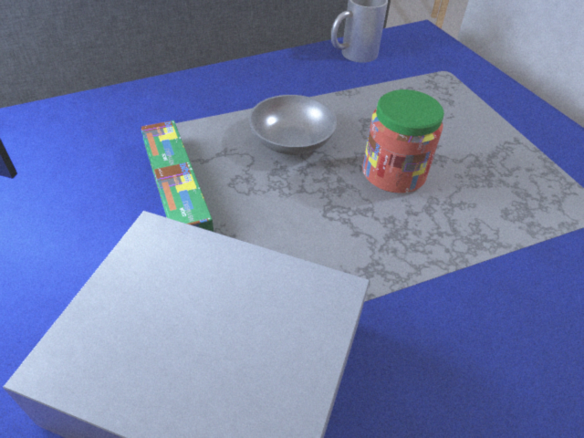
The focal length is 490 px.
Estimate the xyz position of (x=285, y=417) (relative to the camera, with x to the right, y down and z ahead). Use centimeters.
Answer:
(-0.5, 14.6, 36.2)

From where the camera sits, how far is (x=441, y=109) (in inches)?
23.21

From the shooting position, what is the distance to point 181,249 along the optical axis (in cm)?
46.5

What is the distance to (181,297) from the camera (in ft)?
1.408

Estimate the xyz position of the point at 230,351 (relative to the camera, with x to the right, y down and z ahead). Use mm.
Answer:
(-50, 107, 396)

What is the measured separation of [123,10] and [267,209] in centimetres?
50.3

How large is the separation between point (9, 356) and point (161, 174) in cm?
25.1

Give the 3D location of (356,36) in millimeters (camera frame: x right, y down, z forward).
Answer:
(110, -311, 839)

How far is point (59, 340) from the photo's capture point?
0.396 m

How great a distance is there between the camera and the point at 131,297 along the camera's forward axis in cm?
42.7

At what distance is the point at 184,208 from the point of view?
22.06 inches

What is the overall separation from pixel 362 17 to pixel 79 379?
690mm

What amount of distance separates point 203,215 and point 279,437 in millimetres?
274

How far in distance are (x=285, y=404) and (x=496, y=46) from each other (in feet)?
2.975

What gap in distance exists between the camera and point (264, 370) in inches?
15.20

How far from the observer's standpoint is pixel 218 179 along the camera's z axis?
0.647m

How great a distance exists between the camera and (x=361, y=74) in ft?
2.766

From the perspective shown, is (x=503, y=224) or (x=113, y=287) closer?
(x=113, y=287)

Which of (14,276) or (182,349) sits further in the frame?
(14,276)

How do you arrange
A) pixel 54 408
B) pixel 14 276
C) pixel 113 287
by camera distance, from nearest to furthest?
pixel 54 408 < pixel 113 287 < pixel 14 276

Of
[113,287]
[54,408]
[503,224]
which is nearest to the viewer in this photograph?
[54,408]

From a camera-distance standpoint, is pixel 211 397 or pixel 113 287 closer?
pixel 211 397

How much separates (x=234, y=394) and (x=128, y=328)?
4.23 inches
